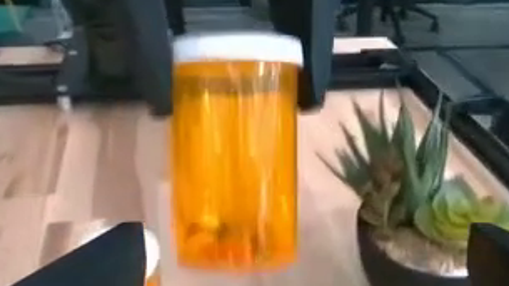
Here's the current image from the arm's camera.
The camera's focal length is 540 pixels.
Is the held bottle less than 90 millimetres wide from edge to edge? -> Yes
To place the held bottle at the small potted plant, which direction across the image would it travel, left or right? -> Right
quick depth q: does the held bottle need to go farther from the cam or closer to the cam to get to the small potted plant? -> Farther
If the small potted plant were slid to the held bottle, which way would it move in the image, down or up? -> Up
